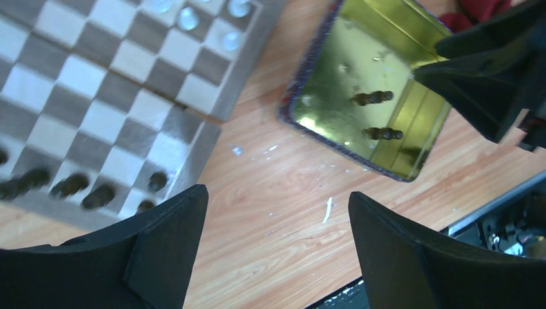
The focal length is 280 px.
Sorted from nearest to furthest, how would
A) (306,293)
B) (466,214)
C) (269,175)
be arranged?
(269,175), (306,293), (466,214)

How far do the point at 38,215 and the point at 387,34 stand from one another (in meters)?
0.426

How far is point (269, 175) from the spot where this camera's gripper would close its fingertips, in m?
0.175

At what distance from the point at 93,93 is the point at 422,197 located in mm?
410

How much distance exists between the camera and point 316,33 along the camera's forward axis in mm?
312

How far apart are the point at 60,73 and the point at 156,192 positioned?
5.13 inches

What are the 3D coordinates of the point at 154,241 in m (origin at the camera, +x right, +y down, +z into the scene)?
(-0.039, 0.026, 0.086)

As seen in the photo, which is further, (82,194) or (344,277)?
(344,277)

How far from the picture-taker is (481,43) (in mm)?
190

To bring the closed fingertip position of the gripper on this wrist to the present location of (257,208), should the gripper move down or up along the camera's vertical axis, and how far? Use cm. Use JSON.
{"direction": "down", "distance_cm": 4.1}

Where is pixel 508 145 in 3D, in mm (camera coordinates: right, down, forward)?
(351, -17, 417)

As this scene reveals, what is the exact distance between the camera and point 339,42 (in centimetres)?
32.0

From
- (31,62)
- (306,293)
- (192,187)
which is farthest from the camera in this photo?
(306,293)

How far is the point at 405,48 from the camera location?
1.126ft

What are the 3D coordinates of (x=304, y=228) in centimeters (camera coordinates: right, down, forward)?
(3.3, 8.9, 34.6)

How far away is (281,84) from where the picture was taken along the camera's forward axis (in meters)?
0.314

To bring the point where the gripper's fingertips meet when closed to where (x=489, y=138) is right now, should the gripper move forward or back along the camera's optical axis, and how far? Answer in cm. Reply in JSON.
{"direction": "forward", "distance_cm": 4.4}

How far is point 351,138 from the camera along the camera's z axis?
342 millimetres

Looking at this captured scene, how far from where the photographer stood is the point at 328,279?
1.195 ft

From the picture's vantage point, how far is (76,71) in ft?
0.782

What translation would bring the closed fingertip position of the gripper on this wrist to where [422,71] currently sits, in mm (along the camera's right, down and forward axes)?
(111, -85, 62)

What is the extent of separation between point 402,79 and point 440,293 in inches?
13.23

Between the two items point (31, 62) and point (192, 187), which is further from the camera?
point (31, 62)

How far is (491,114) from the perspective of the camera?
0.183 metres

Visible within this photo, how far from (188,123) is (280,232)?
0.549 feet

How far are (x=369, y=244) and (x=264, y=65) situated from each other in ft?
0.798
